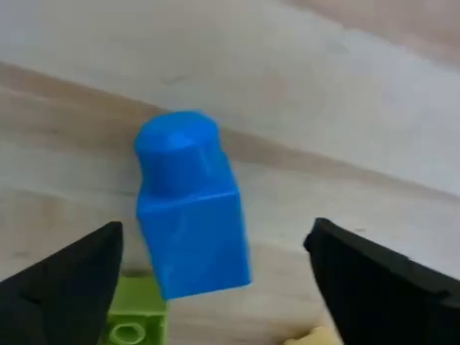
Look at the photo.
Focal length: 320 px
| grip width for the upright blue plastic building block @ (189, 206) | 1.2 inches. |
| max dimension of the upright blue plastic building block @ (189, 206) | 2.3 inches. |
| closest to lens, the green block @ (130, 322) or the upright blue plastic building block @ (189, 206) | The upright blue plastic building block. |
